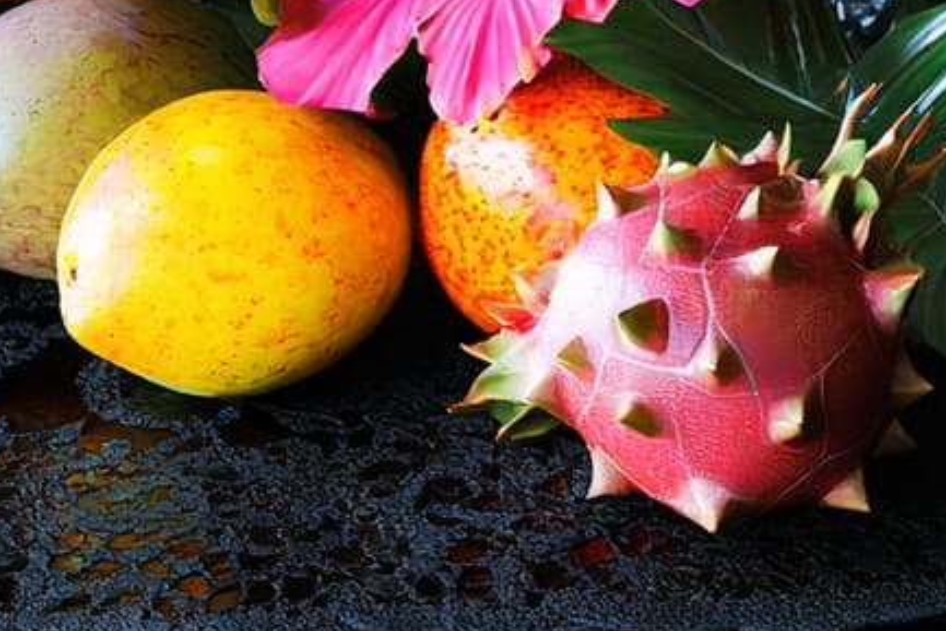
The real-world width of the pink dragon fruit located at <719, 337> is close to 8 cm.
Taking depth into account, the orange fruit located at <523, 186> and the pink dragon fruit located at <719, 337> are 10 cm apart.
